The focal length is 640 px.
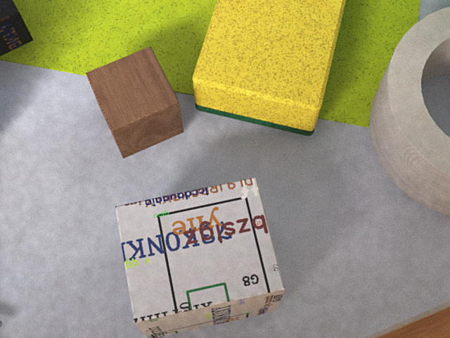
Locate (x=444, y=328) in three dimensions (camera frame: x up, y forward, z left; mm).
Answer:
(-314, 1267, -433)

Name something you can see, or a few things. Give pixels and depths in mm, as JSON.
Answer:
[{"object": "box", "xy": [199, 258], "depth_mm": 295}]

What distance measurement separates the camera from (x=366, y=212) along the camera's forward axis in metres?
0.366

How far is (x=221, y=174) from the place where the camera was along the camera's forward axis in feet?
1.230

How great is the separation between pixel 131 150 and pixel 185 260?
10.1 cm

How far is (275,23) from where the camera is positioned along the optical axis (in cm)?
36.9

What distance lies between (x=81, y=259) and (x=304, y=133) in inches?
5.78

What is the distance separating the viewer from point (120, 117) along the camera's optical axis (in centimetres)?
34.4

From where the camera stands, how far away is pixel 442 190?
0.339 m

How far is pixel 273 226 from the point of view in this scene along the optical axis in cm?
36.3

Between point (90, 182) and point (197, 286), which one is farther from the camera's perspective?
point (90, 182)

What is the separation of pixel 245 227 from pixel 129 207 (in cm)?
5.6

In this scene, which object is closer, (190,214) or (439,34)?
(190,214)

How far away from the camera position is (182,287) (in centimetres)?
29.0

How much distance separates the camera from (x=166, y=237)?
0.298m

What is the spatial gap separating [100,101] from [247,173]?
0.094 m

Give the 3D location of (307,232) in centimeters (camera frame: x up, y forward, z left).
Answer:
(-3.5, 36.2, -4.6)

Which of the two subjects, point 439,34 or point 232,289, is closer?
point 232,289
